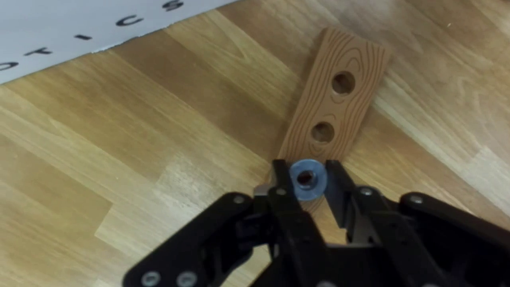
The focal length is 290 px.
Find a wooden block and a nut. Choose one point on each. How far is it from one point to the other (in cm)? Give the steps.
Wooden block: at (333, 107), depth ≈ 17.3 cm
Nut: at (319, 179), depth ≈ 17.1 cm
Offset in the image plane ≈ 4.3 cm
Depth offset = 17.3 − 17.1 = 0.2 cm
Straight-line distance = √(offset in the image plane² + depth offset²) = √(4.3² + 0.2²) = 4.3 cm
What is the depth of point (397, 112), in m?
0.181
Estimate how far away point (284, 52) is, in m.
0.170
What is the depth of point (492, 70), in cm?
17.8
